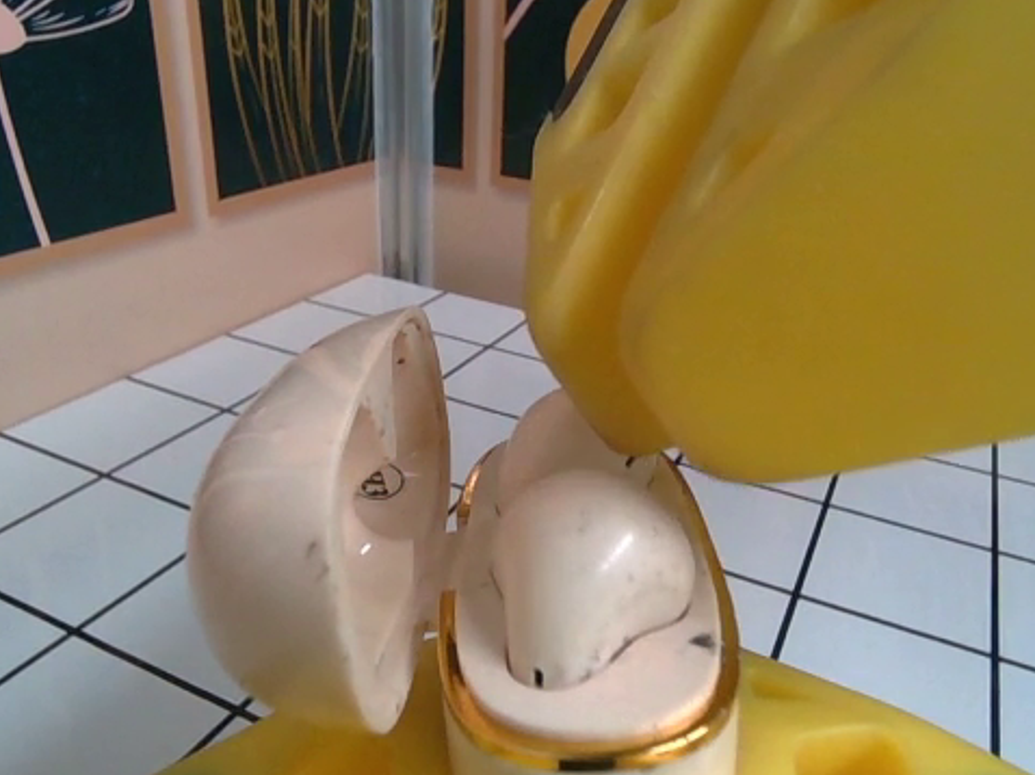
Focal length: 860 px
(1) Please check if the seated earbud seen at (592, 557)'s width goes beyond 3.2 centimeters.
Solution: No.
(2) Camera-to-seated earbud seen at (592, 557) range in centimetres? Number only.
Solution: 5.9
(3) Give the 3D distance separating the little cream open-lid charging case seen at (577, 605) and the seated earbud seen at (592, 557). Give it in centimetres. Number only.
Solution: 0.3
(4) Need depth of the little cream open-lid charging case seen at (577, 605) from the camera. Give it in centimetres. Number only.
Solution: 5.8
